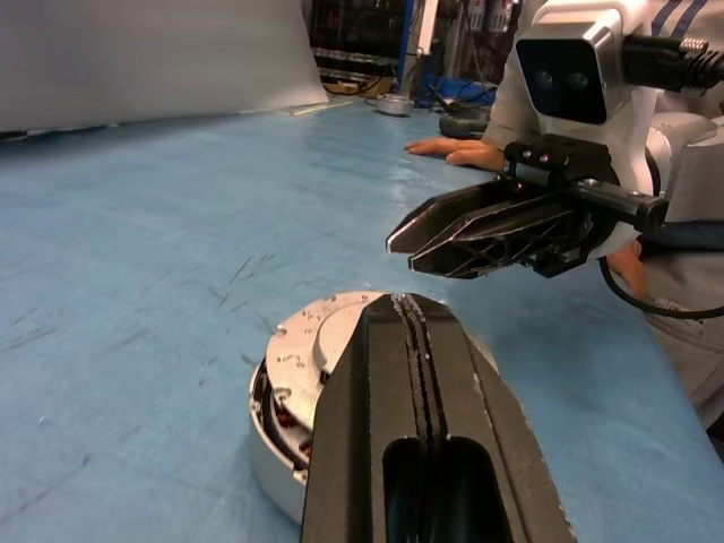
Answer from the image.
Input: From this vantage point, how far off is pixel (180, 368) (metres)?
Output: 0.214 m
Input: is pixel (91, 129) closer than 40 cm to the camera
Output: No
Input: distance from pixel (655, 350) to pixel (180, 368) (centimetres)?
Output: 28.7 cm
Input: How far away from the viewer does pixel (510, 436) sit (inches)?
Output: 2.5 in
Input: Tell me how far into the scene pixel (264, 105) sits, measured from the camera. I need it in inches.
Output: 35.0 in
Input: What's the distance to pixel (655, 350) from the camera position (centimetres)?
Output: 28.5 cm
